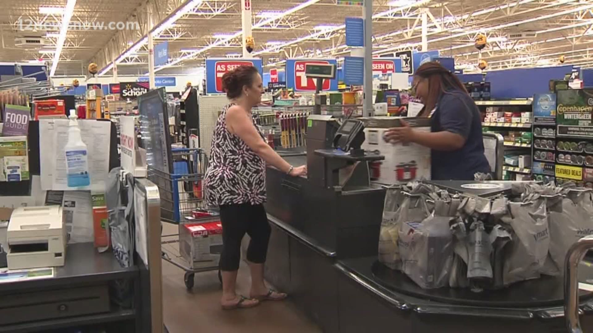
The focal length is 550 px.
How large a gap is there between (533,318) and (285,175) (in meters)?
2.04

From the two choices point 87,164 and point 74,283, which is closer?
point 74,283

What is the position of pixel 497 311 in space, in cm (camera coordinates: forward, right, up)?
(216, 79, -57)

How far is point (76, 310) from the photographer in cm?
204

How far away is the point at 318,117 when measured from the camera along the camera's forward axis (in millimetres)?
3236

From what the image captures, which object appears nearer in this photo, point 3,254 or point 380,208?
point 3,254

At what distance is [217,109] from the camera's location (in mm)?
5754

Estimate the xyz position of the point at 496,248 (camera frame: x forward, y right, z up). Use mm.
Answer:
(2240, 812, -332)

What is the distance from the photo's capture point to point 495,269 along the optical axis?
229 centimetres

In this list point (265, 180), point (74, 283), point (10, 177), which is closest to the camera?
point (74, 283)

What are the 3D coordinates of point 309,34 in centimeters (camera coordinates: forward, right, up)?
(2405, 55, 577)

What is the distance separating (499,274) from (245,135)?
1771 millimetres

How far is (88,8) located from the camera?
17359mm

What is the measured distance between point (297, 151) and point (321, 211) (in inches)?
66.8

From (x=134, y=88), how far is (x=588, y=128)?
43.6 feet

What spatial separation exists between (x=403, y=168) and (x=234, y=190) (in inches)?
44.4

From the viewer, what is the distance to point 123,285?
6.97 ft

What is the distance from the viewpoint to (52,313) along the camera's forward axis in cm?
202

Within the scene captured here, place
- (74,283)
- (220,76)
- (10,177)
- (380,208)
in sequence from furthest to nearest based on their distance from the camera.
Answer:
(220,76) → (380,208) → (10,177) → (74,283)

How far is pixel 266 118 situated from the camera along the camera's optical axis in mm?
5793

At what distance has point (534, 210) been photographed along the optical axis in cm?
227

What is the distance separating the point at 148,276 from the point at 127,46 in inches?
792

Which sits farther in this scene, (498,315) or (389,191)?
(389,191)
